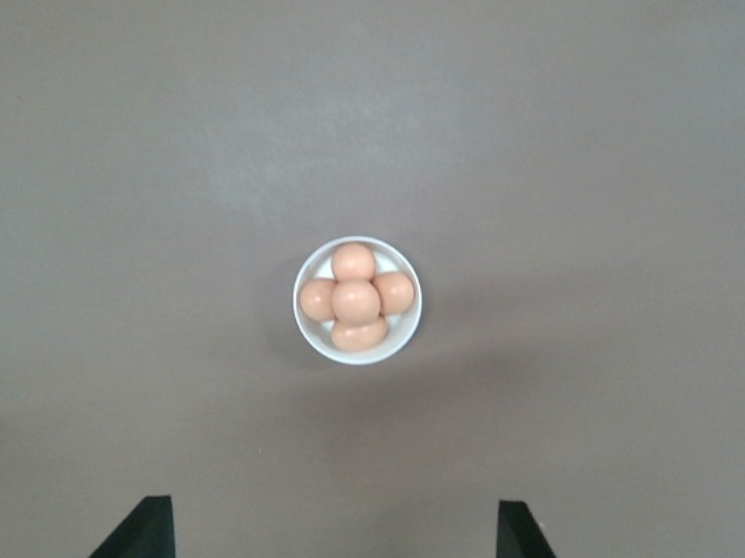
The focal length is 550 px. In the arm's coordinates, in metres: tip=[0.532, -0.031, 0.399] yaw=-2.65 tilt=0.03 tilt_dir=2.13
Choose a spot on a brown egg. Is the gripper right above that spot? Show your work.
Brown egg: at (352, 338)
Spot straight below the gripper: (360, 320)
Gap right in the image ≈ -0.007 m
Gap up in the image ≈ -0.018 m
Image right, in the arm's axes = (cos(yaw), sin(yaw)) = (cos(-2.65), sin(-2.65)) = (-0.882, -0.472)
Image up, in the arm's axes = (-sin(yaw), cos(yaw)) = (0.472, -0.882)
Move = gap right · image right + gap up · image up = -0.007 · (-0.882, -0.472) + (-0.018) · (0.472, -0.882) = (-0.002, 0.019) m
Target = tip + move = (0.532, -0.031) + (-0.002, 0.019) = (0.530, -0.012) m
Distance to move = √((-0.002)² + 0.019²) = 0.019 m
Lined up (within 0.02 m)? 0.019 < 0.02, so yes
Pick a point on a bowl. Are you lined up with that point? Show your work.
Bowl: at (391, 259)
Spot straight below the gripper: (360, 320)
Gap right in the image ≈ 0.030 m
Gap up in the image ≈ 0.054 m
Image right, in the arm's axes = (cos(yaw), sin(yaw)) = (cos(-2.65), sin(-2.65)) = (-0.882, -0.472)
Image up, in the arm's axes = (-sin(yaw), cos(yaw)) = (0.472, -0.882)
Move = gap right · image right + gap up · image up = 0.030 · (-0.882, -0.472) + 0.054 · (0.472, -0.882) = (-0.001, -0.062) m
Target = tip + move = (0.532, -0.031) + (-0.001, -0.062) = (0.531, -0.093) m
Distance to move = √((-0.001)² + (-0.062)²) = 0.062 m
Lined up (within 0.02 m)? 0.062 ≥ 0.02, so no
